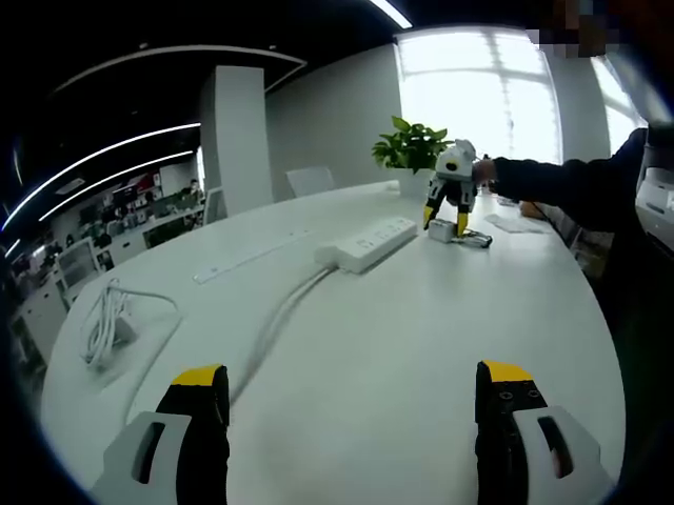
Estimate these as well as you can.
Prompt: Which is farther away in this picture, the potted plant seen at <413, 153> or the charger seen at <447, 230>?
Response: The potted plant.

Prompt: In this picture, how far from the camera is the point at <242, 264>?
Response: Around 35.4cm.

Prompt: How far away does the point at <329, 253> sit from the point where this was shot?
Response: Around 31.8cm.

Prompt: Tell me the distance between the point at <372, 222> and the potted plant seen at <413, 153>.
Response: Around 49.0cm.

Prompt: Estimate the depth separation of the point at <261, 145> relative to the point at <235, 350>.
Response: Around 252.9cm.

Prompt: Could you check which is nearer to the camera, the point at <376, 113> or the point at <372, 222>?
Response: The point at <372, 222>.

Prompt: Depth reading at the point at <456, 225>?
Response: Around 38.4cm.

